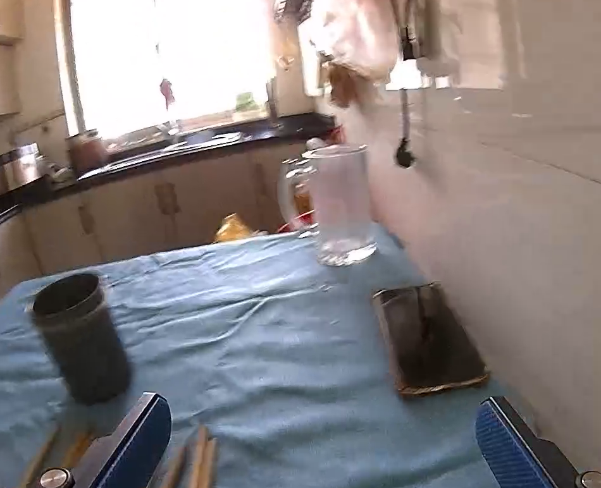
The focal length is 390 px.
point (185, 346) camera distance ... 0.383 m.
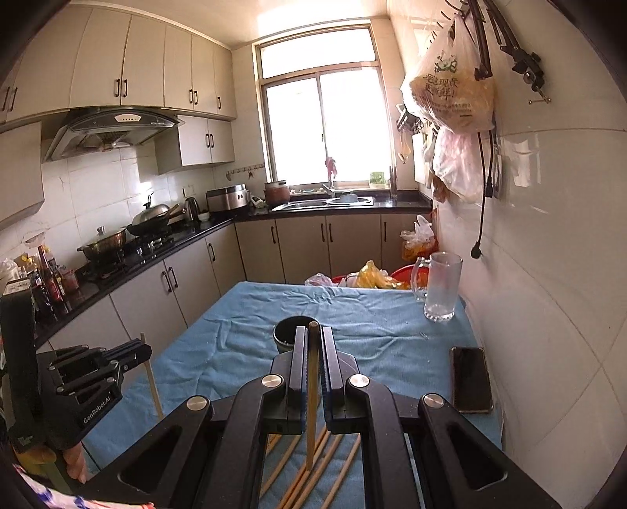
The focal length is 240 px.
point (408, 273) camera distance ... 1.031 m.
